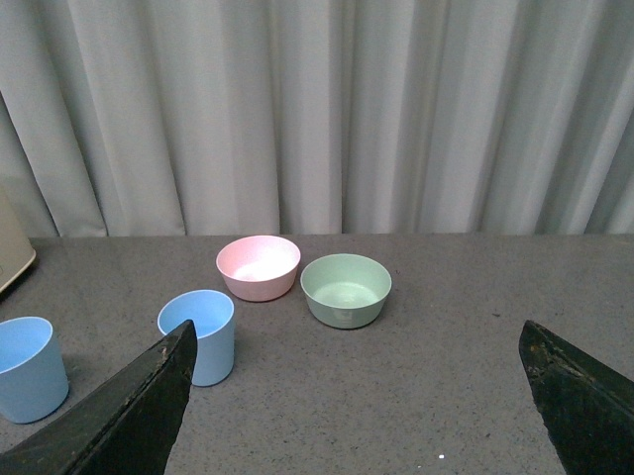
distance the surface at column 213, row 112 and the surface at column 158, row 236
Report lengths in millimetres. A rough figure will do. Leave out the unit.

255

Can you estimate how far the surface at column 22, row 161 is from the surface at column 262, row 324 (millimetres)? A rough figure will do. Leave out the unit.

483

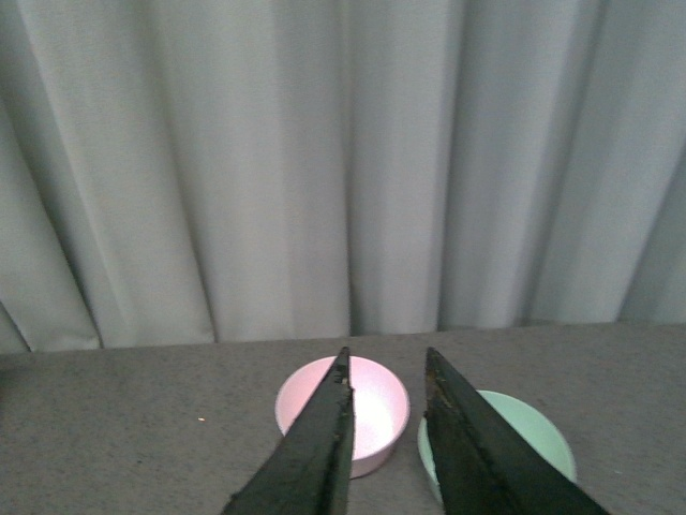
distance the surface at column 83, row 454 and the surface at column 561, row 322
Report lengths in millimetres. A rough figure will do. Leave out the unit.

594

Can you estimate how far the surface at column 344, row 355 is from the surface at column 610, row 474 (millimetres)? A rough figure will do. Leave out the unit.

402

